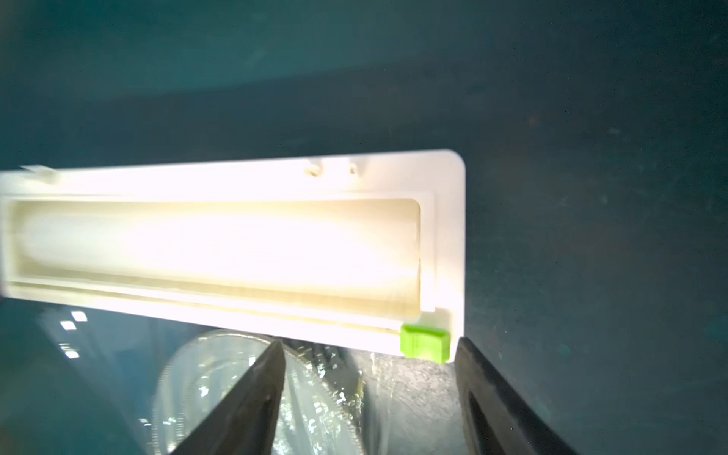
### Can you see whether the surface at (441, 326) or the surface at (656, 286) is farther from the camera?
the surface at (656, 286)

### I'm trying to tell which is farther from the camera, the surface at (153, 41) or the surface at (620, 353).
the surface at (153, 41)

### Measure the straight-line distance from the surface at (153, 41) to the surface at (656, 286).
approx. 45cm

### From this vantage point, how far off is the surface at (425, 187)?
approx. 12cm

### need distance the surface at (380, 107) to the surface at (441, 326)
approx. 15cm

